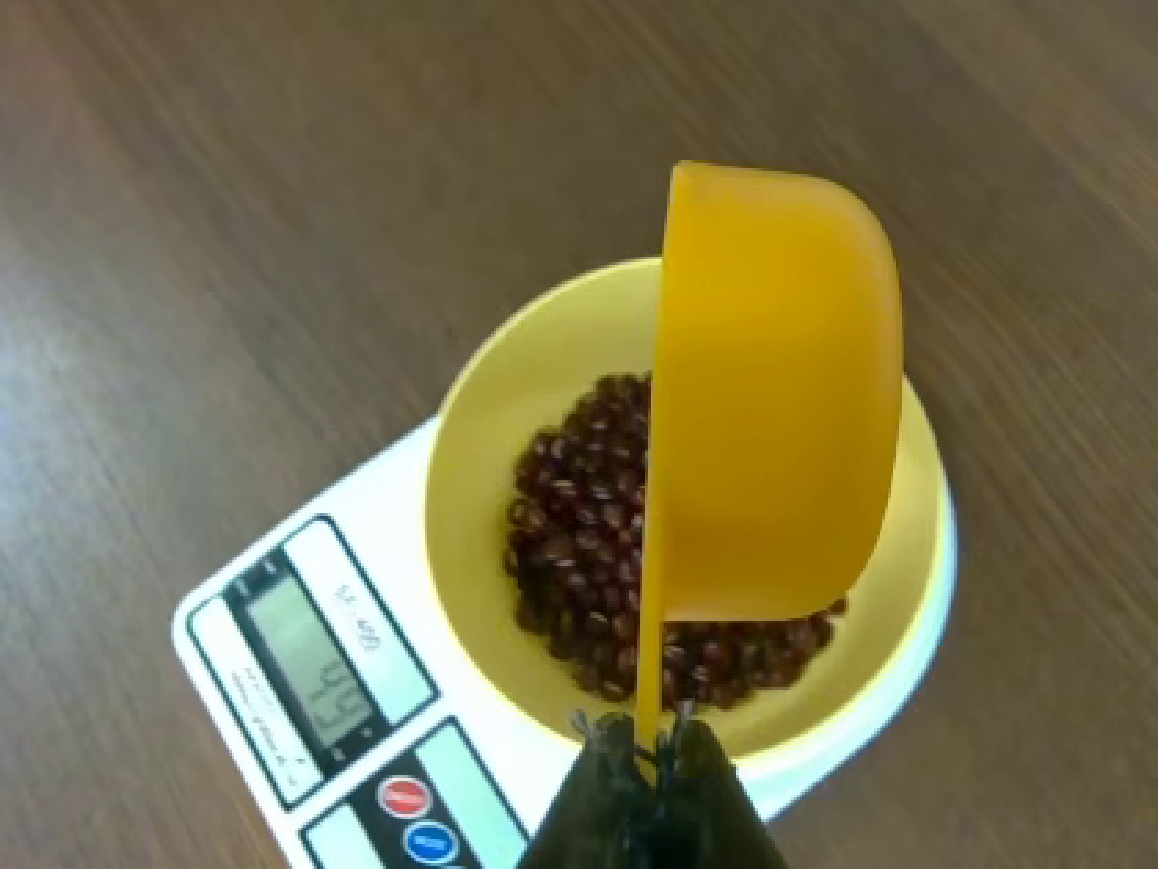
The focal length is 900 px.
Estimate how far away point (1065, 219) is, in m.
0.32
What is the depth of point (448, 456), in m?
0.21
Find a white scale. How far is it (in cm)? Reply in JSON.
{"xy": [401, 771], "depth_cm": 25.0}
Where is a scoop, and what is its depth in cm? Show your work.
Pixel: (773, 420)
Edges: (650, 453), (893, 469)
Size in pixels = √((893 − 650)² + (469 − 453)²) = 244 px
True size ≈ 2.9 cm
Distance = focal length × true size / size in pixels = 900 × 2.9 / 244 = 10.7 cm
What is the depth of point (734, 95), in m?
0.34
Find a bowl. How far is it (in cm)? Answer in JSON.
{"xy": [577, 337], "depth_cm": 23.4}
